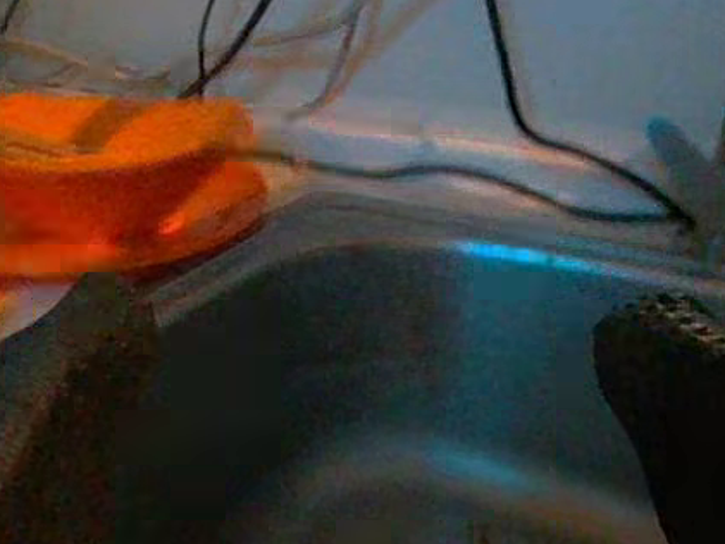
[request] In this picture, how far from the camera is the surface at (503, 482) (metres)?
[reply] 0.444 m
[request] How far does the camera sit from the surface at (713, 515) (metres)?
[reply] 0.079 m
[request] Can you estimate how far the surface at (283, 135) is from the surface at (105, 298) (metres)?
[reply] 0.477 m
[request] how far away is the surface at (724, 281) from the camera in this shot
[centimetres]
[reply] 38.9 cm
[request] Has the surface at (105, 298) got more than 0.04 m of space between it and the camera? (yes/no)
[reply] yes
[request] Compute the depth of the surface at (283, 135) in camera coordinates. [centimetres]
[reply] 55.0 cm
